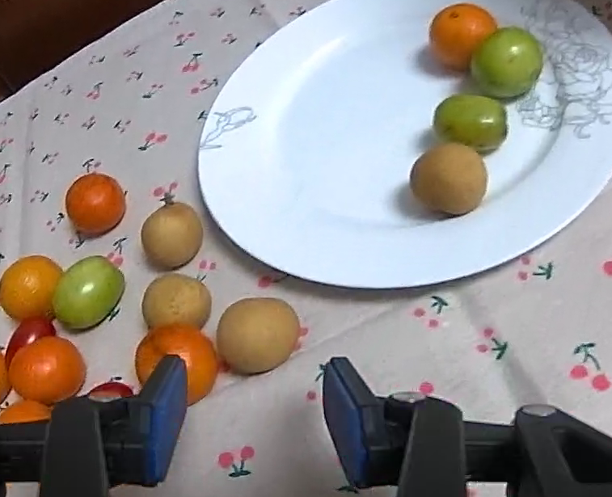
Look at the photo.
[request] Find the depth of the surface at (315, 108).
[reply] 29.8 cm
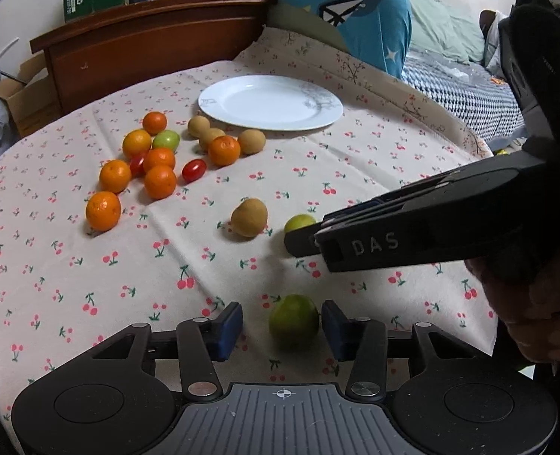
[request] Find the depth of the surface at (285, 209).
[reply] 23.8 cm
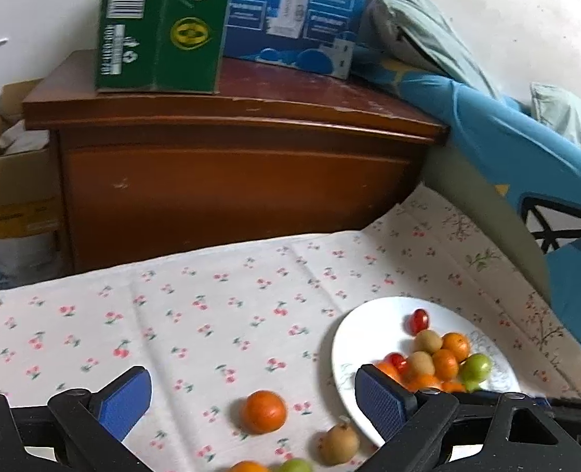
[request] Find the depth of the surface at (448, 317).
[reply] 40.1 cm
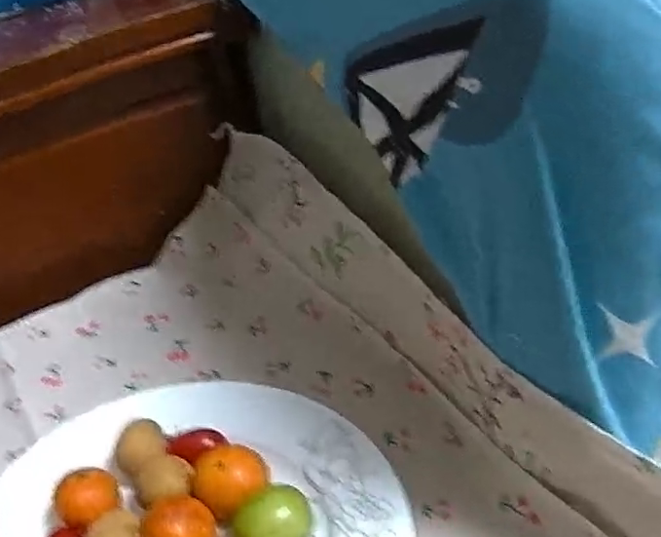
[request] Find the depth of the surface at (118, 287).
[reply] 45.7 cm
